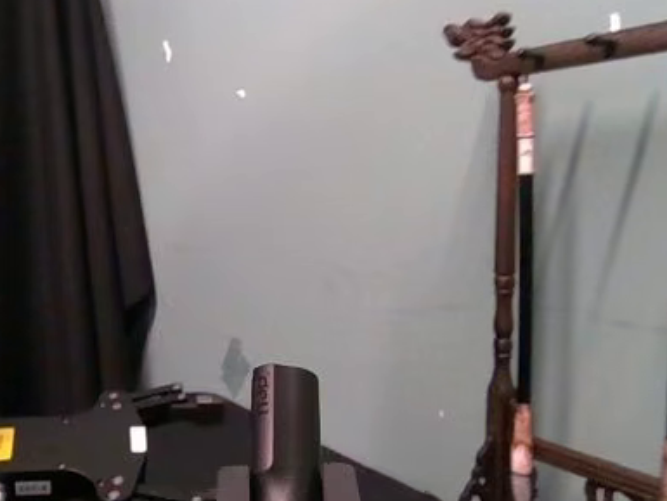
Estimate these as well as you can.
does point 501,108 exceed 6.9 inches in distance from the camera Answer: Yes
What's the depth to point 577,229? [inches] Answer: Approx. 18 inches
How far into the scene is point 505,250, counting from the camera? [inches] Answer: Approx. 17 inches
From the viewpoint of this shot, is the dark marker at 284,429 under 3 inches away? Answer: No
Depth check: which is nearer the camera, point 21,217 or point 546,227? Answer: Point 546,227
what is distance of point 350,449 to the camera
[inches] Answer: Approx. 26 inches
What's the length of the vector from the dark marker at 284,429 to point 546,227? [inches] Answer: Approx. 14 inches
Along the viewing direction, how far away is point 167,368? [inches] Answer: Approx. 39 inches
